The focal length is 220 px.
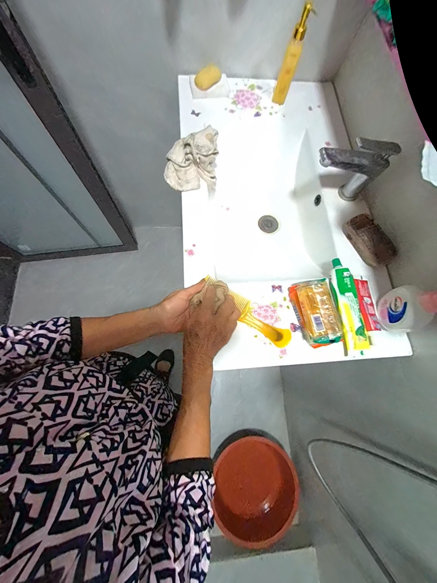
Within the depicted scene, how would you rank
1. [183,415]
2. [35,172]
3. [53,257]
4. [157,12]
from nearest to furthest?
[183,415] < [157,12] < [35,172] < [53,257]

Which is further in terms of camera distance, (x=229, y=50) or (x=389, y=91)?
(x=229, y=50)

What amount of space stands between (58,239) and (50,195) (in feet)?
0.842

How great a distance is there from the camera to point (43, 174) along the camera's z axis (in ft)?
2.970

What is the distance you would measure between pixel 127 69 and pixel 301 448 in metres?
1.610

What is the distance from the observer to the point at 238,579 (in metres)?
0.899

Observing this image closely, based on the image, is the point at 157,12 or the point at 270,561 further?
the point at 270,561

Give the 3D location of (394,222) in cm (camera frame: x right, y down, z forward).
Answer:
(39.4, -15.5, 49.8)

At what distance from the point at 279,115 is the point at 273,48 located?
17.1 cm

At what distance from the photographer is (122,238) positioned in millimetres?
1265

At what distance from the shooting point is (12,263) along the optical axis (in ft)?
3.981

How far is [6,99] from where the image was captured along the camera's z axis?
605mm

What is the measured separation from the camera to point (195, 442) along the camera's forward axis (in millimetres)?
306

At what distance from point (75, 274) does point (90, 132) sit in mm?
772

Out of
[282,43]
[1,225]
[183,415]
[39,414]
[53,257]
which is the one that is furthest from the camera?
[53,257]

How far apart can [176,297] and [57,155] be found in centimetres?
89.0

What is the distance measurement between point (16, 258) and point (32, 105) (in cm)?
86.1

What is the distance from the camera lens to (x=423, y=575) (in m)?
0.566

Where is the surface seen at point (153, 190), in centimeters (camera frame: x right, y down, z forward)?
(-33.0, -51.4, 113.4)

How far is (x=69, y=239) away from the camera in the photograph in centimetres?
119.7

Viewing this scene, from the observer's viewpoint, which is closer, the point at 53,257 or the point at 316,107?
the point at 316,107

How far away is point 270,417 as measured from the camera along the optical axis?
1.159 metres

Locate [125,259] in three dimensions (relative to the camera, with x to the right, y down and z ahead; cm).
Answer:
(-55.0, -19.1, 131.8)
